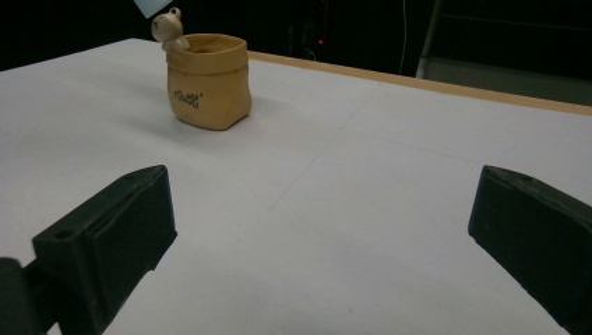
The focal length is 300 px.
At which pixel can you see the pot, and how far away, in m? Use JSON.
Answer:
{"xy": [208, 83], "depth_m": 0.274}

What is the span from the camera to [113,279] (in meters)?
0.061

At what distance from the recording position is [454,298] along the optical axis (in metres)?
0.158

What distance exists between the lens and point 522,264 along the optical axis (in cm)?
7.2

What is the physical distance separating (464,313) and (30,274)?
174mm

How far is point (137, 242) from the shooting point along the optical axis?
69 millimetres

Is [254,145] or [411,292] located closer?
[411,292]

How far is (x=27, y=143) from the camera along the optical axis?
0.285m

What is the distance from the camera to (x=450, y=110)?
13.33 inches

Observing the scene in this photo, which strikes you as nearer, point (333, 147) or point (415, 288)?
point (415, 288)

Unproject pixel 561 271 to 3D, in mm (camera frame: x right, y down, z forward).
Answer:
(56, 22, 64)

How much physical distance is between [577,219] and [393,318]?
0.111 m

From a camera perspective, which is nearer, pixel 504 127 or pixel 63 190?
pixel 63 190

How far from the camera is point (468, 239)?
0.624 feet

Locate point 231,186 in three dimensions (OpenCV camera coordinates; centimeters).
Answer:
(-4.9, 1.5, 23.3)

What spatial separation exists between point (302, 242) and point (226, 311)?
0.060m

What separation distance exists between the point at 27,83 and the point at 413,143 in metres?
0.501

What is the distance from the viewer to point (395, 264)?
176 mm
